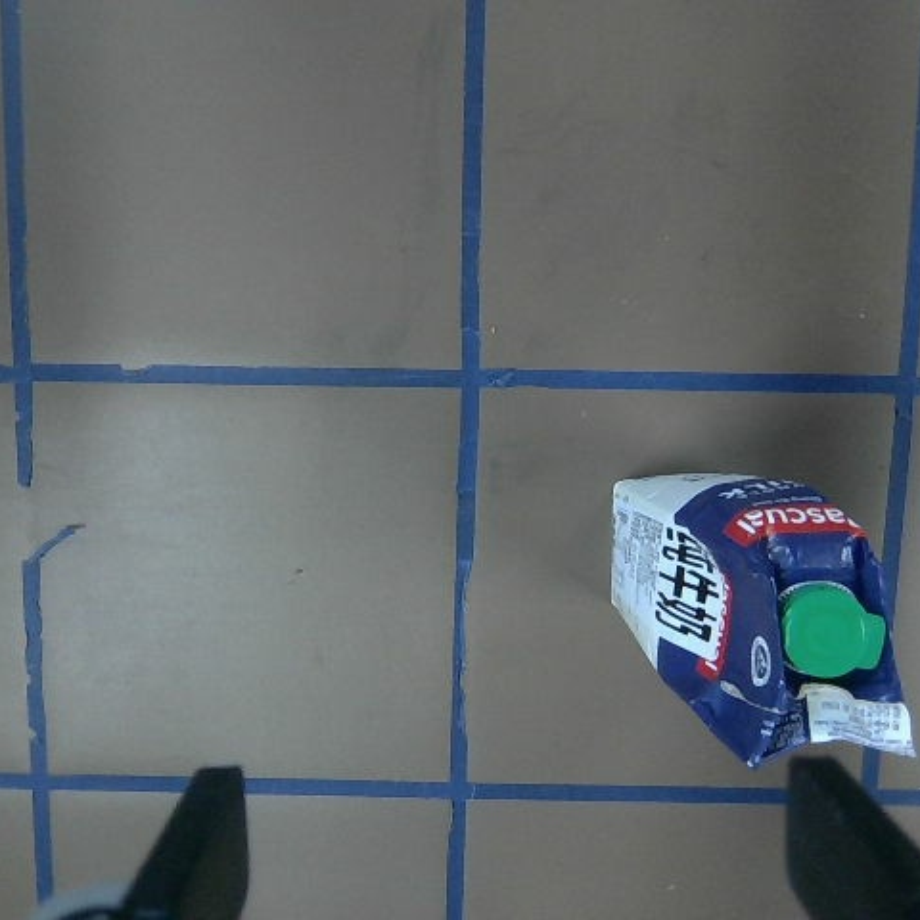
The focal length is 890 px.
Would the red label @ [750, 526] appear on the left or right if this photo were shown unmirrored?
Right
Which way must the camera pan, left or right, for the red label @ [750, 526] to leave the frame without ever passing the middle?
Left
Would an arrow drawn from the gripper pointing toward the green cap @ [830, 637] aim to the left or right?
Right
